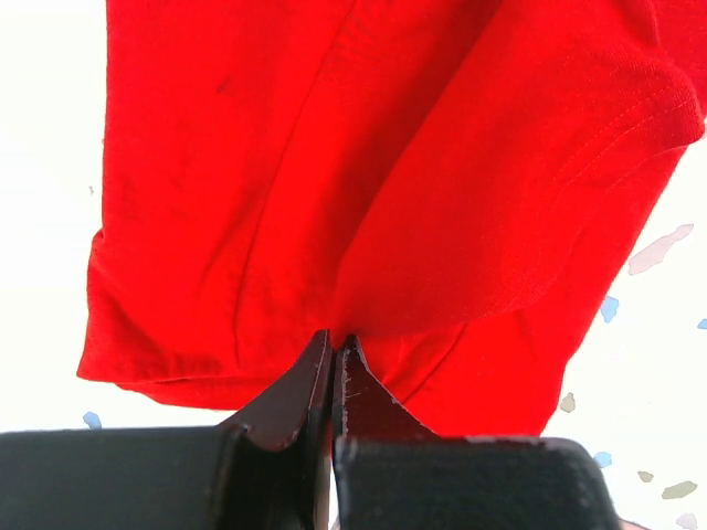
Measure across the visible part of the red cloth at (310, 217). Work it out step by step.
Actual size ≈ 22.6 cm
Opposite edges: (104, 217), (646, 217)
Apparent size = 646 − 104 = 542 px
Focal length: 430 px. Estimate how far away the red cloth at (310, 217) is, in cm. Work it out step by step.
Distance = focal length × actual size / apparent size = 430 × 22.6 / 542 = 17.9 cm
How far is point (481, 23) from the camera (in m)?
0.15
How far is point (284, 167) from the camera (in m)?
0.17
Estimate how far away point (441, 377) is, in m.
0.22
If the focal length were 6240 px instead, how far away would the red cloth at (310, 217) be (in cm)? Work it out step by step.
Distance = focal length × actual size / apparent size = 6240 × 22.6 / 542 = 260.2 cm
